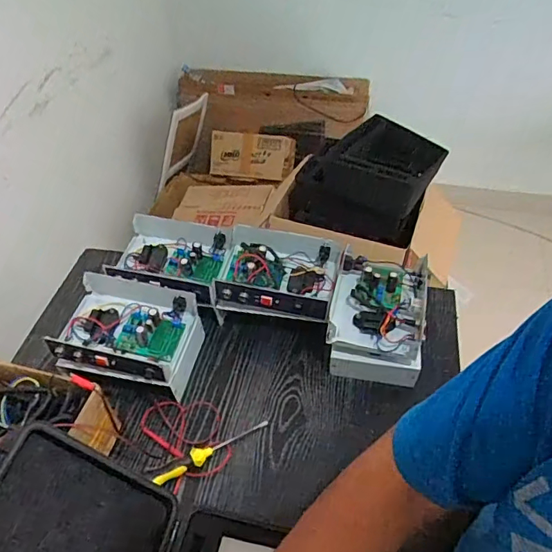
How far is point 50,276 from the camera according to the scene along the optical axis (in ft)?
6.744

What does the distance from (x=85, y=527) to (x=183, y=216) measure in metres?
1.313

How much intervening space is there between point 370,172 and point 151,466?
2.380ft

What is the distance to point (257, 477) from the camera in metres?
0.719

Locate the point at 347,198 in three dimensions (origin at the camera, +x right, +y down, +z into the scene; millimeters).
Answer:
(170, -184, 1149)

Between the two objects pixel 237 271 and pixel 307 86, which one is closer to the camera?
pixel 237 271

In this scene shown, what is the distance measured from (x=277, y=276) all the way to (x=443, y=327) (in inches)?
13.57

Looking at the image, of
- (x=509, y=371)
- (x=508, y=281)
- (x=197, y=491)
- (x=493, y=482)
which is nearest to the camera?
(x=509, y=371)

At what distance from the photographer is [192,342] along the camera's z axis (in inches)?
32.96

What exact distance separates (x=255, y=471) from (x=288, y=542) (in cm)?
28.3

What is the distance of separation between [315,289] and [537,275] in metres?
1.488

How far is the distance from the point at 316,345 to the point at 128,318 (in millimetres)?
333

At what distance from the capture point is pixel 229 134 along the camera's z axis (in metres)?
1.969

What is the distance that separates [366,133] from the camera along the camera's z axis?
3.610 feet

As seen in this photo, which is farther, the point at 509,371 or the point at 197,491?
the point at 197,491

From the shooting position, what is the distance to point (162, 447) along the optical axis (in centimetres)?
74.8

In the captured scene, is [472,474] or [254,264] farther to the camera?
[254,264]

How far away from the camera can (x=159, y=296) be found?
84.5 centimetres

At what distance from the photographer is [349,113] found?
6.849 ft

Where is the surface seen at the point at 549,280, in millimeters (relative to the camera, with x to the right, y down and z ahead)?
(1099, 19, 1943)

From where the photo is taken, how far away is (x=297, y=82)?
2050 millimetres

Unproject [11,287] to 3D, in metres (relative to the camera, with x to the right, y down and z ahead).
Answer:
(-1.135, 0.051, 2.077)

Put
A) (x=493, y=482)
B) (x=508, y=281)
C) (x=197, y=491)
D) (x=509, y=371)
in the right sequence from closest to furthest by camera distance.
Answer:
(x=509, y=371) < (x=493, y=482) < (x=197, y=491) < (x=508, y=281)
